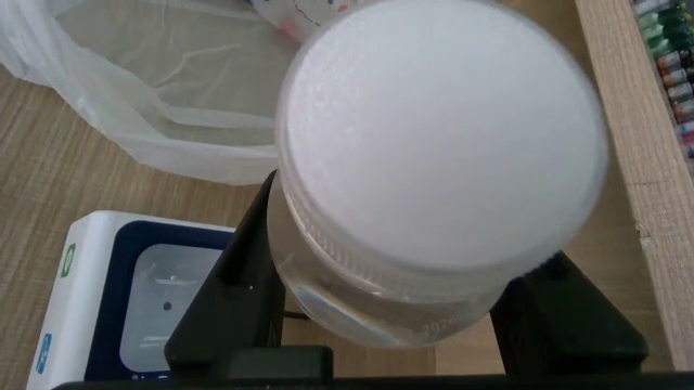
Prompt: What's the depth of the surface at (80, 42) in this frame (inches)? Format: JSON
Response: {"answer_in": 9.3}

Prompt: I need to know which is nearer the camera, the surface at (650, 254) or the surface at (53, 176). Format: JSON
Response: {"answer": "surface at (650, 254)"}

Prompt: Depth estimate for the surface at (94, 268), please. I need it in inches. Format: JSON
Response: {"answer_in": 6.5}

Prompt: what depth is the surface at (18, 283) at
I need it in inches. Format: JSON
Response: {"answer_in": 7.5}

Prompt: camera to the surface at (105, 342) distance pls
I need it in inches. Format: JSON
Response: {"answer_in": 6.2}

